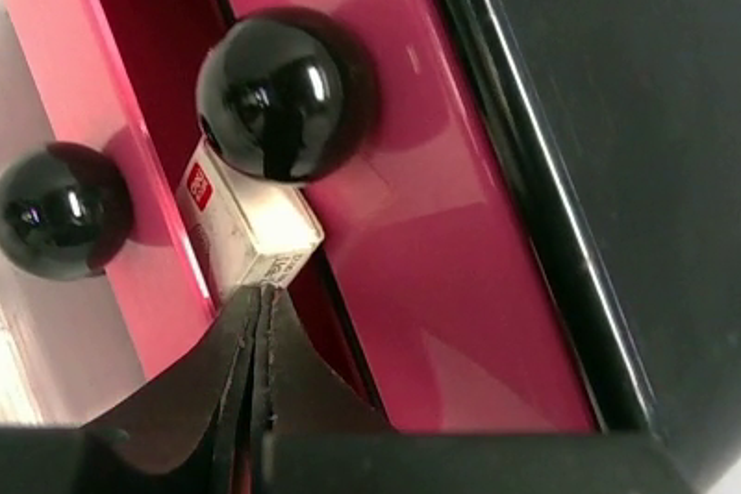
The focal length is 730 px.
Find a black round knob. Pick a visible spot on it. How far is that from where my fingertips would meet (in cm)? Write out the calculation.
Where the fingertips would meet: pixel (262, 306), depth ≈ 14.9 cm
Black round knob: pixel (60, 206), depth ≈ 14.9 cm
Forward = object depth − fingertip depth = 14.9 − 14.9 = 0.0 cm
Right of the fingertips ≈ -4.2 cm
Down from the fingertips ≈ -2.1 cm
Distance = √(forward² + right² + down²) = √(0.0² + (-4.2)² + (-2.1)²) = 4.7 cm
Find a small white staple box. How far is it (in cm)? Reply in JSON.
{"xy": [252, 228], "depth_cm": 13.8}
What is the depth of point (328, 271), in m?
0.150
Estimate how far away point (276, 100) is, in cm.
11.4
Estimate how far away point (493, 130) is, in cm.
10.8
